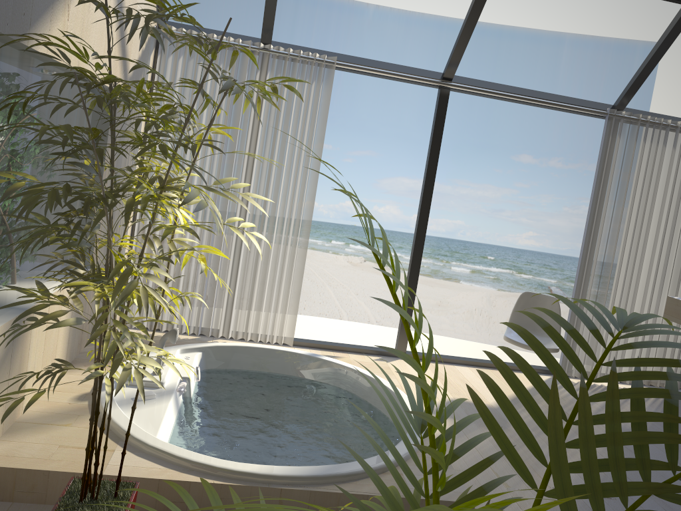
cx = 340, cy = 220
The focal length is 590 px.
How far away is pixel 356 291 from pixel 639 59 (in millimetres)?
8767

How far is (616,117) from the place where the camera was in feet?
14.4

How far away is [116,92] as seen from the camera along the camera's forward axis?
1.59 metres

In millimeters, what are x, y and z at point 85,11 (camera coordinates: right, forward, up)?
(-1075, 2482, 879)

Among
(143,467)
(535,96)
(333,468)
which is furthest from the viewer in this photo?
(535,96)

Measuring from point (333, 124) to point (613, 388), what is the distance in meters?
14.0

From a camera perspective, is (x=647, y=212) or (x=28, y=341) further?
(x=647, y=212)

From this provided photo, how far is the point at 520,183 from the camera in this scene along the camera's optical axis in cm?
1453

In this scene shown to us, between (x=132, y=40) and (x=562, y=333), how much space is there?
13.5 meters

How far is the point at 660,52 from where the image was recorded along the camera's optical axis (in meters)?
4.12

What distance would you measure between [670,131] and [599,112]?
63 cm

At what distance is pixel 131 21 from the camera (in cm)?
327

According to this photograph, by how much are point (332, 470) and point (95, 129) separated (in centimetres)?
160

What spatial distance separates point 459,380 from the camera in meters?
4.17

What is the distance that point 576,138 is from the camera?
14.3 metres

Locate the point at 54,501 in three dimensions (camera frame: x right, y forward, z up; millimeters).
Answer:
(-1003, 2067, -987)

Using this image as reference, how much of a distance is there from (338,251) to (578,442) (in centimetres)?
1408

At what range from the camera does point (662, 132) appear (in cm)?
450

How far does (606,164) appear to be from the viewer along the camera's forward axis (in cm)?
448

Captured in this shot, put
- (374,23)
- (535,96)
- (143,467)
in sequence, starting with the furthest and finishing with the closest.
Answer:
(374,23) > (535,96) > (143,467)

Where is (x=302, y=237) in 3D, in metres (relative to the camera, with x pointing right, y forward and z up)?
(-0.27, 4.22, -0.13)

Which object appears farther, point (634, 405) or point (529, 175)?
point (529, 175)

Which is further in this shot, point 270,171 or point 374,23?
point 374,23
